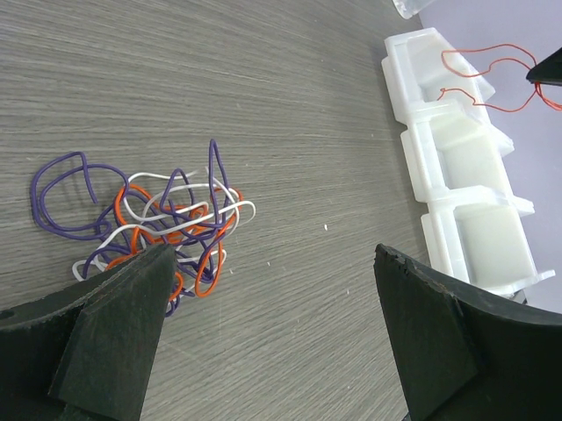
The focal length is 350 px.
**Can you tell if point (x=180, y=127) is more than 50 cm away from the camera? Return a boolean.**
false

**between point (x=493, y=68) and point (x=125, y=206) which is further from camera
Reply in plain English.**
In this photo, of point (x=493, y=68) and point (x=125, y=206), the more distant one is point (x=493, y=68).

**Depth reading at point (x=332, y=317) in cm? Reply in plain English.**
The depth of point (x=332, y=317) is 28.6 cm.

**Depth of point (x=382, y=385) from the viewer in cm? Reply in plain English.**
The range from the camera to point (x=382, y=385) is 30.6 cm.

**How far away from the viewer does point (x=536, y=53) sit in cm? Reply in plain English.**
Relative to the camera, point (x=536, y=53) sits at a depth of 63.9 cm.

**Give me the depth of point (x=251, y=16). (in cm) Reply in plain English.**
The distance from the camera to point (x=251, y=16) is 32.3 cm.

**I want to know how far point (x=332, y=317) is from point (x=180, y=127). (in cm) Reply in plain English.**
Point (x=332, y=317) and point (x=180, y=127) sit about 19.0 cm from each other.

